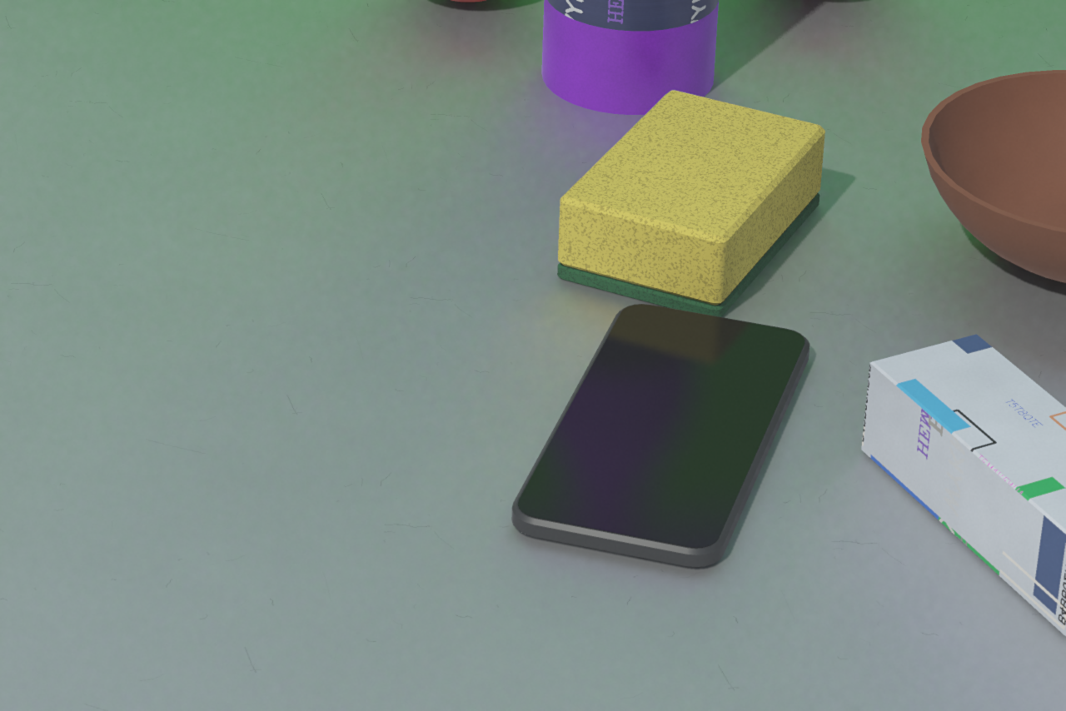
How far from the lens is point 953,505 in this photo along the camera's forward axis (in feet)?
3.68

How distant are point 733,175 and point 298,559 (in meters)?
0.27

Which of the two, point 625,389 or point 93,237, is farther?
point 93,237

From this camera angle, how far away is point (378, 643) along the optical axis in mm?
1064

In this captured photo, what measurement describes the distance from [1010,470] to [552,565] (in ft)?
0.52

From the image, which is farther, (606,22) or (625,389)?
(606,22)

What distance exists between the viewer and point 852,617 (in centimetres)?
108.4

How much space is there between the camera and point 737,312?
125.3cm

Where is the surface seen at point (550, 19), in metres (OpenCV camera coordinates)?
(0.008, -0.145, 1.395)

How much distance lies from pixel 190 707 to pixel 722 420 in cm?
24.3

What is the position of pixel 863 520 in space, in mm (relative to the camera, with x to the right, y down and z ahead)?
(116, 58, 1133)

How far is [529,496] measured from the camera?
3.692 ft

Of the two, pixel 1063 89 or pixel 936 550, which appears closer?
pixel 936 550

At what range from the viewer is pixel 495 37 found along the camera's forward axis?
145.3 cm

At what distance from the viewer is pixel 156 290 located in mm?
1255

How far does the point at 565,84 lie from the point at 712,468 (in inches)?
11.96

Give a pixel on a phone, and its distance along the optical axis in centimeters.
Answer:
[663, 436], 116.0 centimeters

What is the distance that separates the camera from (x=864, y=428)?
3.823 feet
